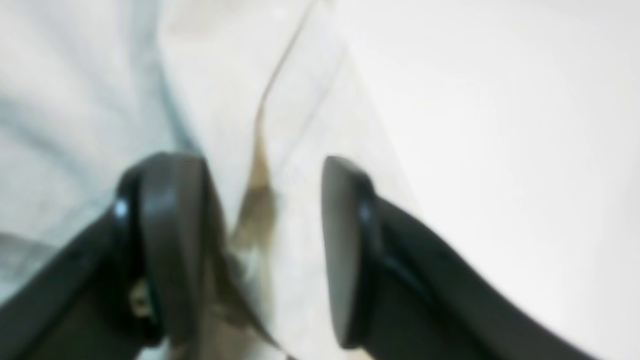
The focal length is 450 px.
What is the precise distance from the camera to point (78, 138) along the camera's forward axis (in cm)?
12.0

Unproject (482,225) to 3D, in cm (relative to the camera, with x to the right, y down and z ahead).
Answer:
(5.1, 1.5, 15.2)

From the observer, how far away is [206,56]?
0.122 m

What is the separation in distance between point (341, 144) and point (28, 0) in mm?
97

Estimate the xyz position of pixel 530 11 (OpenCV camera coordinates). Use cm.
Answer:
(6.7, -5.4, 16.2)

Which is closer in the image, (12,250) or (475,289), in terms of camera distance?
(475,289)

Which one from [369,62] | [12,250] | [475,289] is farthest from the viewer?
[369,62]

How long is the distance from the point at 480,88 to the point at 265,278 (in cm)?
9.3

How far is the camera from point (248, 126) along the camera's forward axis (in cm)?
11.9

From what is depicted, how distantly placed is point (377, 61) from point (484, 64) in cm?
3.6

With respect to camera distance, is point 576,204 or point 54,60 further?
point 576,204

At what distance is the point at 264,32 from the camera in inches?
5.04

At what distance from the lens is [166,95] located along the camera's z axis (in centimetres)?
12.1

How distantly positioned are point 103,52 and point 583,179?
0.156m

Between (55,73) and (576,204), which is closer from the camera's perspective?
(55,73)

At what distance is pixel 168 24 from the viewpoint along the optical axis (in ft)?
0.420

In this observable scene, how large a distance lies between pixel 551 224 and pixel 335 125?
80 mm

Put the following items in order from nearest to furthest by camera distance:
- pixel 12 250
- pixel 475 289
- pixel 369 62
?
1. pixel 475 289
2. pixel 12 250
3. pixel 369 62

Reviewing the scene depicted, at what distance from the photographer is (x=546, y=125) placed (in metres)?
0.160

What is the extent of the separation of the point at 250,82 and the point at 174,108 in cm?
2.1

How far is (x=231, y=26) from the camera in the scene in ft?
0.415

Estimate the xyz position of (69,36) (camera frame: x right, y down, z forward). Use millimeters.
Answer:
(-70, -40, 123)

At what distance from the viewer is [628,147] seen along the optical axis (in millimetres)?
167
